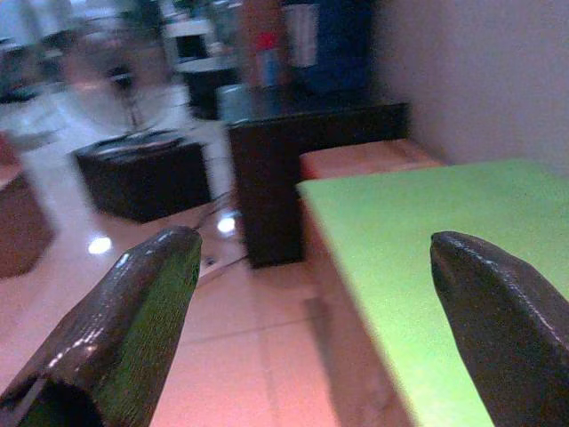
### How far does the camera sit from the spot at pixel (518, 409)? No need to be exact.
Somewhere near 7 centimetres.

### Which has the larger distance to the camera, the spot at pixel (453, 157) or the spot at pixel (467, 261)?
The spot at pixel (453, 157) is farther.

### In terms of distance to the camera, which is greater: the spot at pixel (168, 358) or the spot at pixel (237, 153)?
The spot at pixel (237, 153) is more distant.

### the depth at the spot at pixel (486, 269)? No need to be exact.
Roughly 8 centimetres.

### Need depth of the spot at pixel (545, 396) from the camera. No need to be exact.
About 6 centimetres from the camera.

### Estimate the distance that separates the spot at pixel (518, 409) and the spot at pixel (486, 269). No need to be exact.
Approximately 3 centimetres.

